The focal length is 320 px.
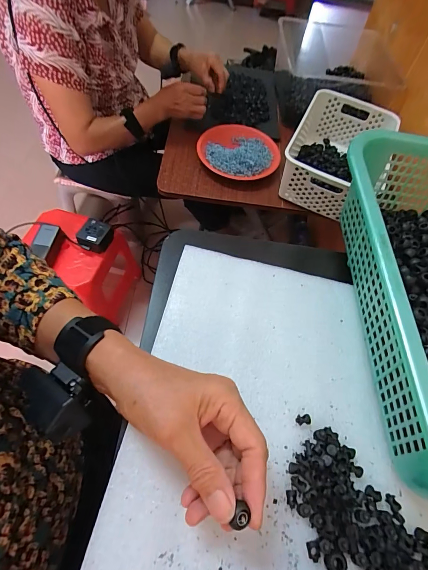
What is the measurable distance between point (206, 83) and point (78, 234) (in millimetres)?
540

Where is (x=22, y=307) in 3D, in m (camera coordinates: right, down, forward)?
(-0.172, 0.021, 0.292)

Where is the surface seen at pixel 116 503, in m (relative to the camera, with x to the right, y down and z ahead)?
(-0.074, 0.165, 0.241)

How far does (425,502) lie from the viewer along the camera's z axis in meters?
0.261

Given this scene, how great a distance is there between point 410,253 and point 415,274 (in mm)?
39

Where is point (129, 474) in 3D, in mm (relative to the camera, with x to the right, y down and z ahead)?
(-67, 149, 251)

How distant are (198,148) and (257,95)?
320 mm

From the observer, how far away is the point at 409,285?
0.340 metres

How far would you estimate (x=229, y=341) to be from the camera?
0.316 m

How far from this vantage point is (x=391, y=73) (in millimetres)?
1109

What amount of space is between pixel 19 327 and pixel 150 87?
101.1 cm

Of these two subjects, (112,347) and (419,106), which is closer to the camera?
(112,347)

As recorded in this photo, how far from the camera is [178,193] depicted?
0.740 meters

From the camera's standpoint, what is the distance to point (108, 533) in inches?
9.12

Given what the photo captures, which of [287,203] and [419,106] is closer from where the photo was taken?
[287,203]

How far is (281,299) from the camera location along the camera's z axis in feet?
1.141

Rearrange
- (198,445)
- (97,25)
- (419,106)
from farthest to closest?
(419,106)
(97,25)
(198,445)

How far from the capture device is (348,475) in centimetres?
26.0

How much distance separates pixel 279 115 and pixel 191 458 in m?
0.940

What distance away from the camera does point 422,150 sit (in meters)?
0.383

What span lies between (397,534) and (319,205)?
60.7 centimetres

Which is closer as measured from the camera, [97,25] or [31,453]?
[31,453]

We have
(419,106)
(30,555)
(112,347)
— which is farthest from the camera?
(419,106)
